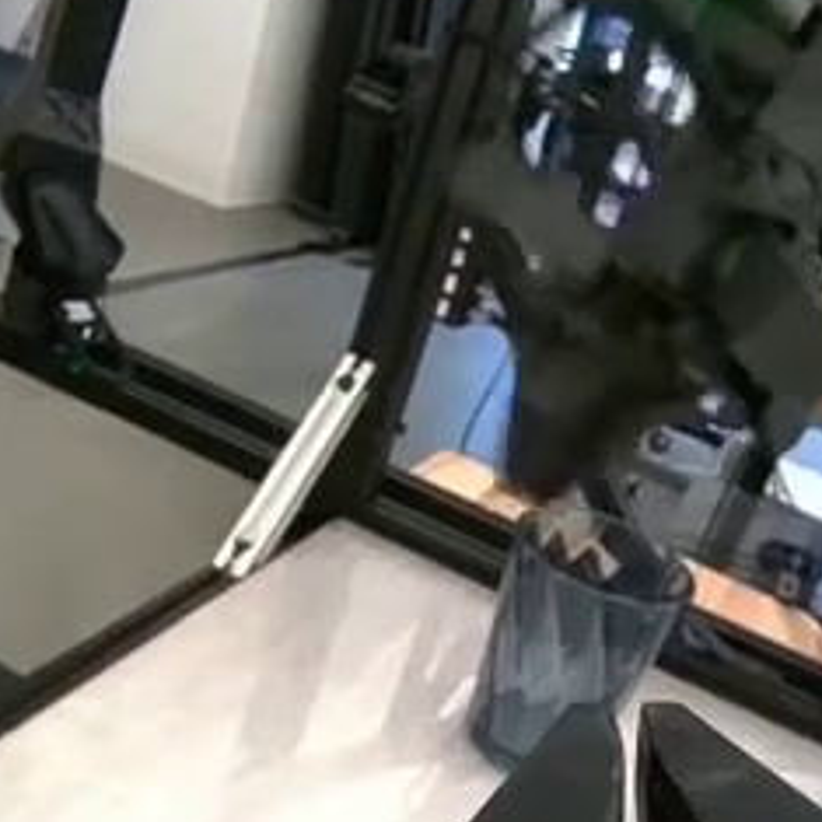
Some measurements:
Can the hand, opened 10 cm, get around the cup at x=592, y=631? True or false?
True

Checking: how far is the cup at x=592, y=631 from my camera right now?
Approximately 51.9 cm

What size is the cup at x=592, y=631 along its longest edge?
Approximately 13.4 cm

